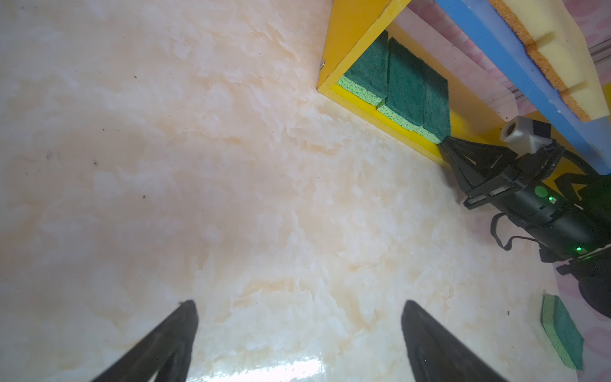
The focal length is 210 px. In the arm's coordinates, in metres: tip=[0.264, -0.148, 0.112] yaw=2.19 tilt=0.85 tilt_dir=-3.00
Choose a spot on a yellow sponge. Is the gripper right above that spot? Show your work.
Yellow sponge: at (542, 23)
Where the gripper would land: (238, 285)
Error right in the image ~ 0.219 m
Error up in the image ~ 0.212 m
Image right, in the arm's axes = (cos(yaw), sin(yaw)) = (cos(2.19), sin(2.19)) = (-0.580, 0.814)
Image up, in the arm's axes = (-sin(yaw), cos(yaw)) = (-0.814, -0.580)
Move = error right * image right + error up * image up = 0.219 * (-0.580, 0.814) + 0.212 * (-0.814, -0.580) = (-0.300, 0.055) m
New position = tip + move = (0.264, -0.148) + (-0.300, 0.055) = (-0.036, -0.093) m
Distance to move = sqrt((-0.300)**2 + 0.055**2) = 0.305 m
Lined up (within 0.02 m)? 0.305 >= 0.02, so no
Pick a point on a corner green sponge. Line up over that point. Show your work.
Corner green sponge: at (417, 105)
Where the gripper would land: (238, 285)
Error right in the image ~ 0.231 m
Error up in the image ~ 0.217 m
Image right, in the arm's axes = (cos(yaw), sin(yaw)) = (cos(2.19), sin(2.19)) = (-0.580, 0.814)
Image up, in the arm's axes = (-sin(yaw), cos(yaw)) = (-0.814, -0.580)
Move = error right * image right + error up * image up = 0.231 * (-0.580, 0.814) + 0.217 * (-0.814, -0.580) = (-0.311, 0.062) m
New position = tip + move = (0.264, -0.148) + (-0.311, 0.062) = (-0.047, -0.086) m
Distance to move = sqrt((-0.311)**2 + 0.062**2) = 0.317 m
Lined up before moving (within 0.02 m)? 0.317 >= 0.02, so no
